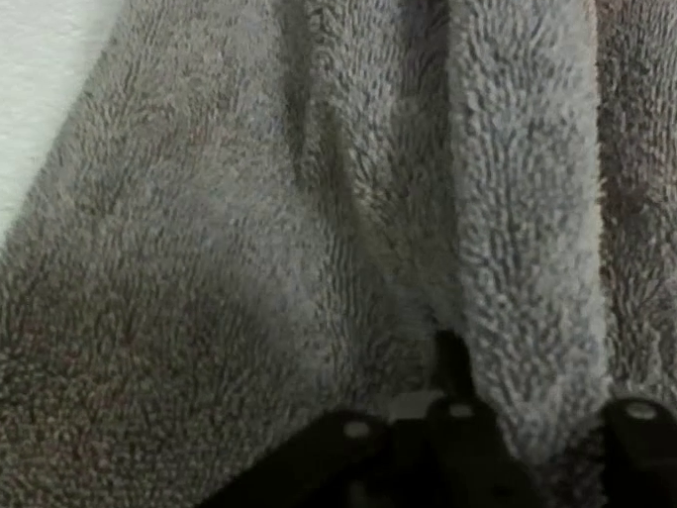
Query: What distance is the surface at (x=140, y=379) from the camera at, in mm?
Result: 171
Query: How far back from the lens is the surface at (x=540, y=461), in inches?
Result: 5.0
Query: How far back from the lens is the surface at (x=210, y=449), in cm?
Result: 16.1
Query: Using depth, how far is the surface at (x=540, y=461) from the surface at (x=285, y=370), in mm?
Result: 65
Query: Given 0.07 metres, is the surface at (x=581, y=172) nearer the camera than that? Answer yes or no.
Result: No.
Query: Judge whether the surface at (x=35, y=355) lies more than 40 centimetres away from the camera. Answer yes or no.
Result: No.
